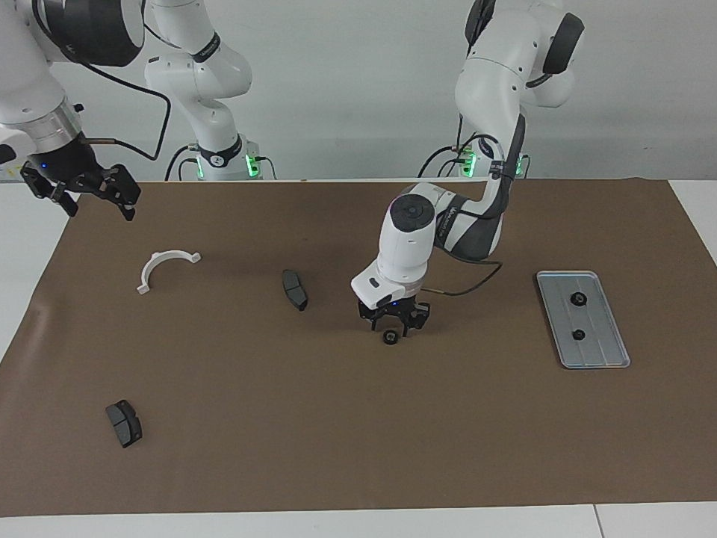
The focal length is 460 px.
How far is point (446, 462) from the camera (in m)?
0.824
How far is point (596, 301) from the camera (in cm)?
102.2
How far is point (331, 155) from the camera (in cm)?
199.4
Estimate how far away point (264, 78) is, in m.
1.679
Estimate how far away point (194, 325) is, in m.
0.975
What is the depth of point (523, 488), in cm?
80.1
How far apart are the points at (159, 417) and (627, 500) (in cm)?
85.3
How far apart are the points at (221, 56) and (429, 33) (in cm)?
80.2
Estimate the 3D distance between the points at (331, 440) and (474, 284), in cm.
46.6
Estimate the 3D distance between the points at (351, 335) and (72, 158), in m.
0.585
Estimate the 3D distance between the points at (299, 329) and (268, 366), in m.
0.101
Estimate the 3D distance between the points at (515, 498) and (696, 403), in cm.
42.7
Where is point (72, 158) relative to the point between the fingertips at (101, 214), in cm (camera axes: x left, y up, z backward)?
-3.7, 5.8, 13.1
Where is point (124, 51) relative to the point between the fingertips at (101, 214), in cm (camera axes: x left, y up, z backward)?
-12.8, 17.6, 17.6
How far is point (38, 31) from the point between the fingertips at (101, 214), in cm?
28.2
